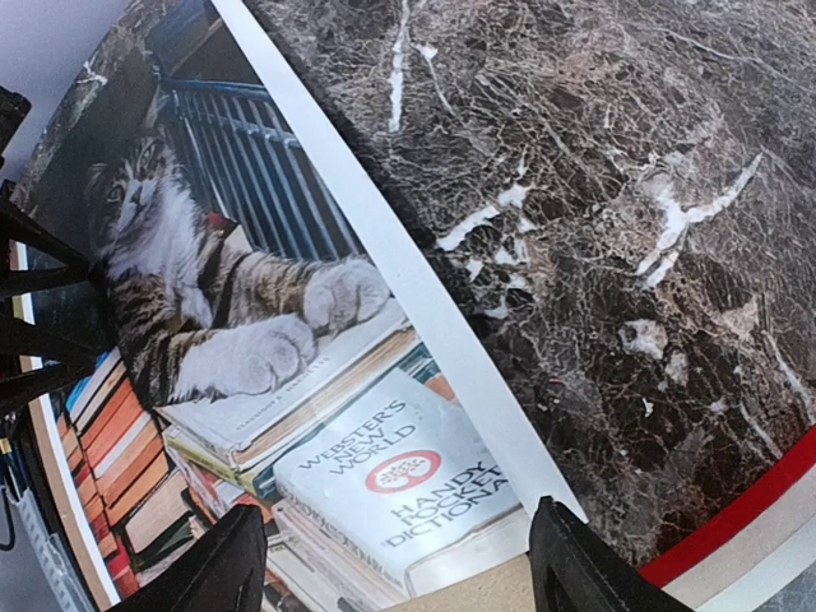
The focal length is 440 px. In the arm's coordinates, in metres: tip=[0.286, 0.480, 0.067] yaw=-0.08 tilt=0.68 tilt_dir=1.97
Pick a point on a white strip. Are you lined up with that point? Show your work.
White strip: at (511, 439)
Going straight down, the gripper lands at: (448, 482)
Gap right in the picture ≈ 0.021 m
Gap up in the picture ≈ 0.015 m
Picture right, in the arm's axes = (cos(yaw), sin(yaw)) = (cos(-0.08), sin(-0.08)) = (0.997, -0.080)
Picture up, in the arm's axes = (-sin(yaw), cos(yaw)) = (0.080, 0.997)
Move = gap right × picture right + gap up × picture up = 0.021 × (0.997, -0.080) + 0.015 × (0.080, 0.997) = (0.022, 0.013) m
Goal = tip + move = (0.286, 0.480) + (0.022, 0.013) = (0.308, 0.493) m
Length of the move = √(0.022² + 0.013²) = 0.026 m
Lined up (within 0.02 m)? 0.026 ≥ 0.02, so no
